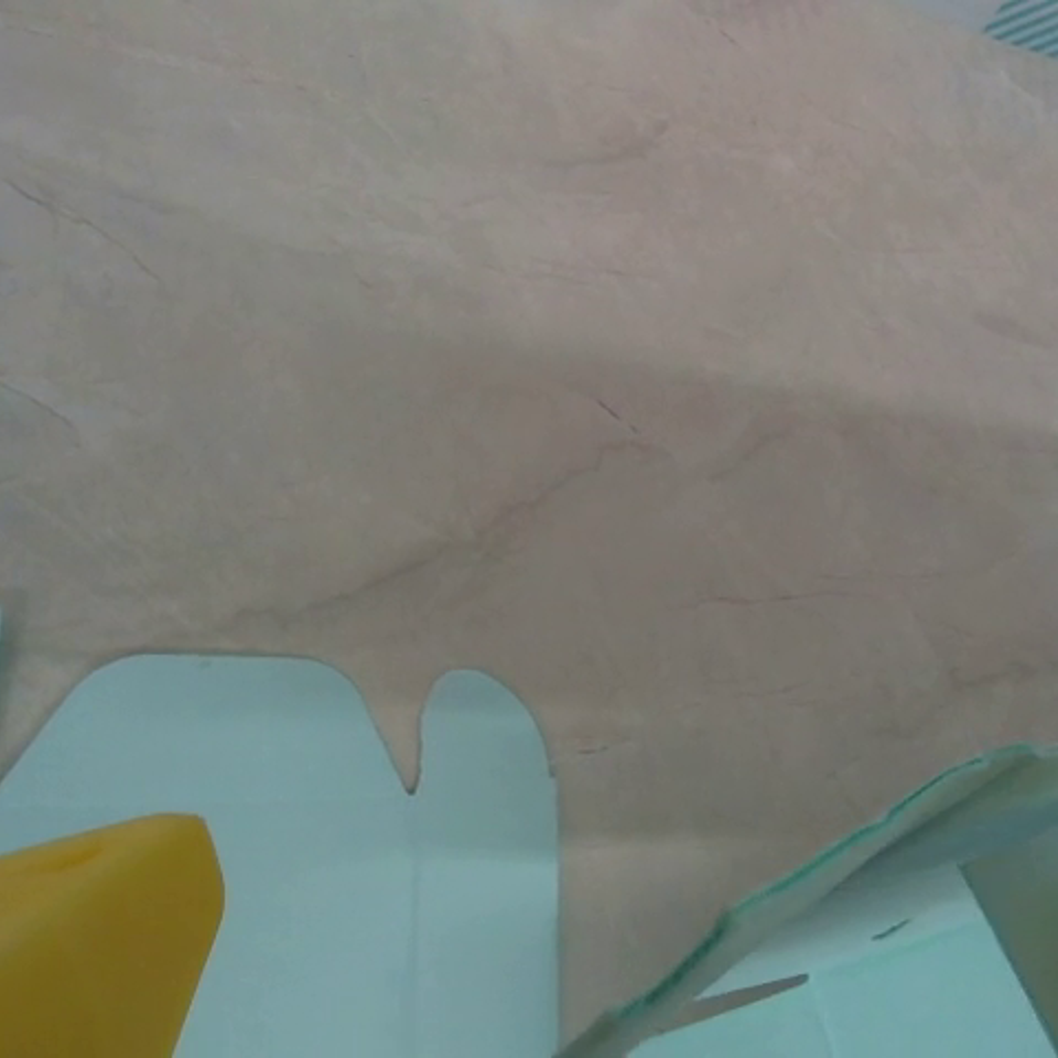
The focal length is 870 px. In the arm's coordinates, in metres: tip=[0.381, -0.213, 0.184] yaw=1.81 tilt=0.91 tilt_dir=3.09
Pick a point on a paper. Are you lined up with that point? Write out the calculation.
Paper: at (239, 860)
Where the gripper would land, going straight down: (442, 884)
Error right in the image ≈ -0.052 m
Error up in the image ≈ 0.006 m
Image right, in the arm's axes = (cos(yaw), sin(yaw)) = (cos(1.81), sin(1.81)) = (-0.237, 0.972)
Image up, in the arm's axes = (-sin(yaw), cos(yaw)) = (-0.972, -0.237)
Move = error right × image right + error up × image up = -0.052 × (-0.237, 0.972) + 0.006 × (-0.972, -0.237) = (0.006, -0.052) m
Goal = tip + move = (0.381, -0.213) + (0.006, -0.052) = (0.387, -0.265) m
Length of the move = √(0.006² + (-0.052)²) = 0.052 m
Lined up (within 0.02 m)? 0.052 ≥ 0.02, so no
